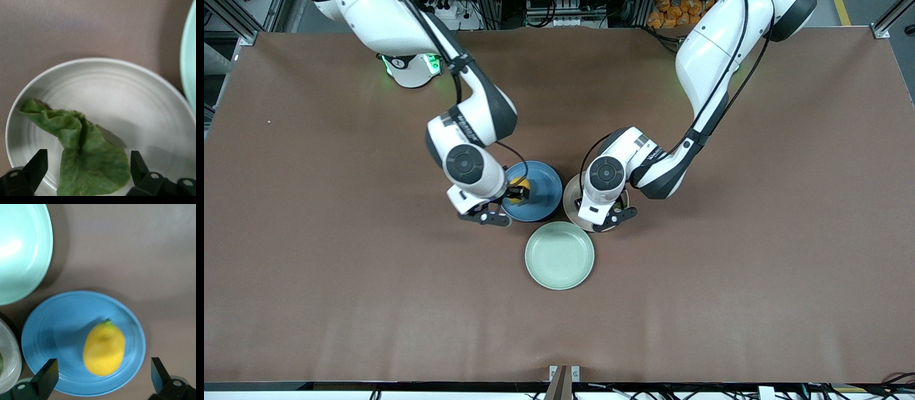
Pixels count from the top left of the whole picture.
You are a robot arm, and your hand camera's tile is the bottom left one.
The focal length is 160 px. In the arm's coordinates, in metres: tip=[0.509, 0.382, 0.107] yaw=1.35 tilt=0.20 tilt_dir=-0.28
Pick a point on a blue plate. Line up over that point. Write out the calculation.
Blue plate: at (56, 330)
Spot straight below the gripper: (107, 331)
Offset right in the image ≈ -0.087 m
Offset up in the image ≈ -0.019 m
Image right, in the arm's axes = (cos(yaw), sin(yaw)) = (cos(1.35), sin(1.35)) = (0.219, 0.976)
Image up, in the arm's axes = (-sin(yaw), cos(yaw)) = (-0.976, 0.219)
Move = offset right · image right + offset up · image up = -0.087 · (0.219, 0.976) + (-0.019) · (-0.976, 0.219) = (-0.001, -0.089) m
New position = tip + move = (0.509, 0.382) + (-0.001, -0.089) = (0.508, 0.293) m
Distance to move = √((-0.001)² + (-0.089)²) = 0.089 m
Lined up to begin with (within 0.02 m)? 0.089 ≥ 0.02, so no
